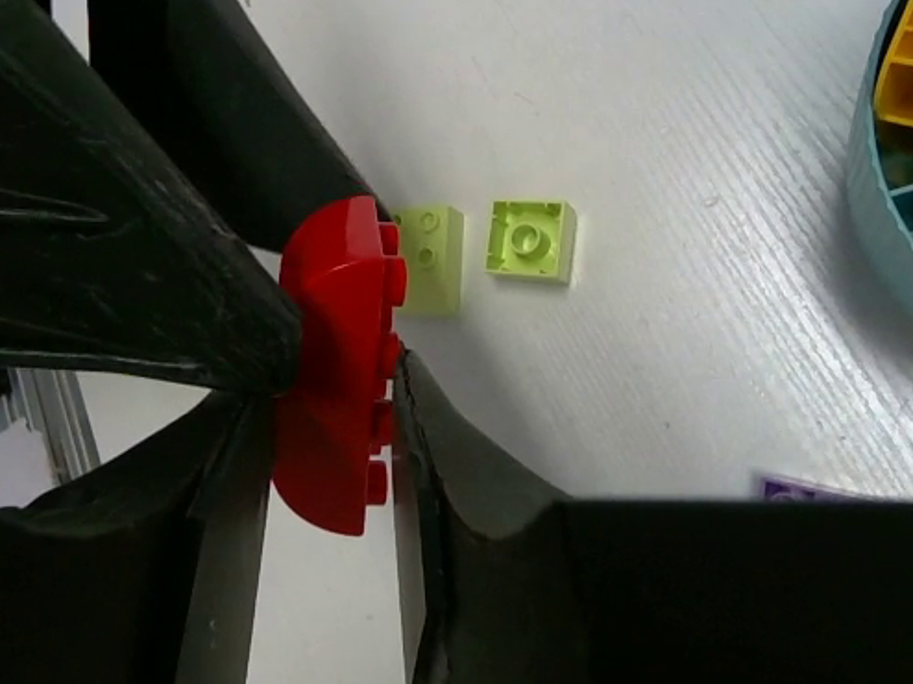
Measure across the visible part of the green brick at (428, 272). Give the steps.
Actual size: about 4.9 cm
Edges: (428, 206), (428, 315)
Size in the image = 315 - 206 = 109 px
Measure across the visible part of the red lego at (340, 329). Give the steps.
Actual size: about 6.6 cm
Edges: (333, 530), (346, 200)
Size in the image = sqrt((346 - 333)^2 + (530 - 200)^2) = 330 px
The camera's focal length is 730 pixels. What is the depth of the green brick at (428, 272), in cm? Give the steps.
Distance = focal length * actual size / size in the image = 730 * 4.9 / 109 = 32.8 cm
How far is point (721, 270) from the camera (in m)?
0.280
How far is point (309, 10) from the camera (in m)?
0.397
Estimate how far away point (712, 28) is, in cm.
29.3
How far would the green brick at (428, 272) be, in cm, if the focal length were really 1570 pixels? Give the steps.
Distance = focal length * actual size / size in the image = 1570 * 4.9 / 109 = 70.6 cm
